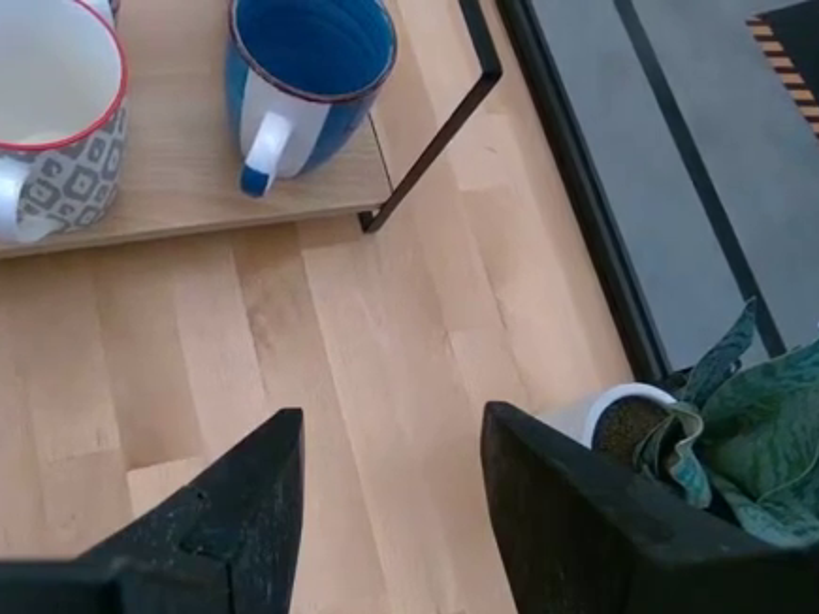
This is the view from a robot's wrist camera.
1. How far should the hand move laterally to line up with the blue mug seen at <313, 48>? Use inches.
left 0.9 inches
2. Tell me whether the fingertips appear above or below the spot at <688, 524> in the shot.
above
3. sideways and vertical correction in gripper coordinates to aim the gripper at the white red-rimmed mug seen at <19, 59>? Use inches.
left 6.0 inches, up 3.0 inches
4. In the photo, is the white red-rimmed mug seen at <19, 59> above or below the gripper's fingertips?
above
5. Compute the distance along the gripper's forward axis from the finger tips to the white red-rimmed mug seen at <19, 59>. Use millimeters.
201 millimeters
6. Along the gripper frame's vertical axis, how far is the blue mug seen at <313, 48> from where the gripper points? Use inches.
up 3.4 inches
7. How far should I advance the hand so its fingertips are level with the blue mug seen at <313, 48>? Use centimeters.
28.6 centimeters
